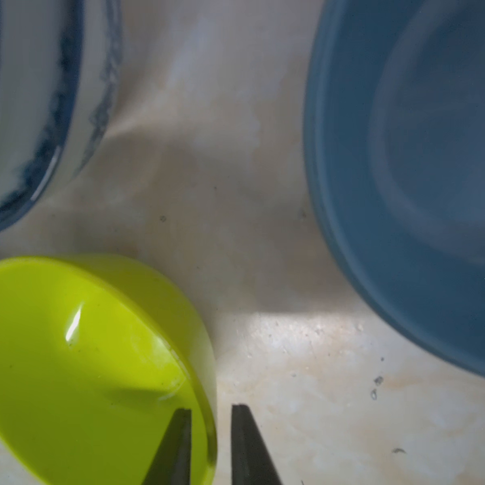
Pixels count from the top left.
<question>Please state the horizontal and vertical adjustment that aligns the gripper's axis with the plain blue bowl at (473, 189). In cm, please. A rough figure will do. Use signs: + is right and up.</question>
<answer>(8, 7)</answer>
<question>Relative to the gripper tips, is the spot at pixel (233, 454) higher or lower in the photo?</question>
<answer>lower</answer>
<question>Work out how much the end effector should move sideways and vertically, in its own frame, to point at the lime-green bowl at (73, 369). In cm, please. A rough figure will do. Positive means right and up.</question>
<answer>(-7, -3)</answer>
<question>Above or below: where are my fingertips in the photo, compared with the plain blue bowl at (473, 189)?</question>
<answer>below</answer>
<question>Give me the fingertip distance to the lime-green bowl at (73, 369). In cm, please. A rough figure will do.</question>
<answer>9</answer>
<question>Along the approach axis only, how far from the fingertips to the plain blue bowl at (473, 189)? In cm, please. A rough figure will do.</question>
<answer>2</answer>
